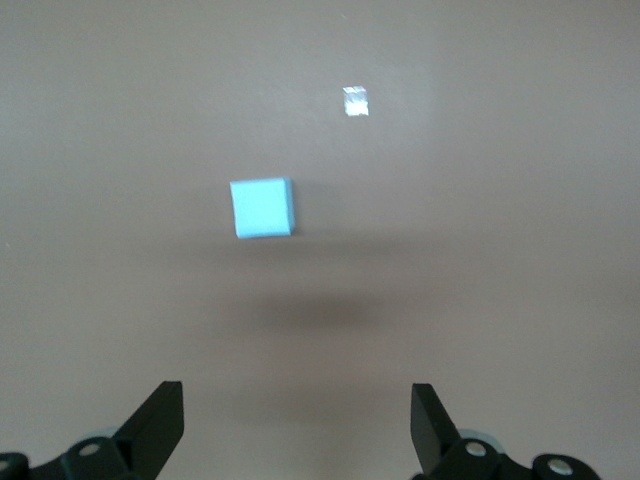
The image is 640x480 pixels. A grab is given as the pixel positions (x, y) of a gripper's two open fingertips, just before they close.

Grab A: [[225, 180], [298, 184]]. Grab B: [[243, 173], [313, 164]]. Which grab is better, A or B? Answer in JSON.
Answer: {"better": "A", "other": "slips"}

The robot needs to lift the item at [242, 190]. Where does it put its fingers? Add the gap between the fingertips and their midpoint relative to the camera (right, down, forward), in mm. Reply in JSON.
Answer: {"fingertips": [[230, 209], [299, 203]], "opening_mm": 82, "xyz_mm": [-69, -45, 460]}

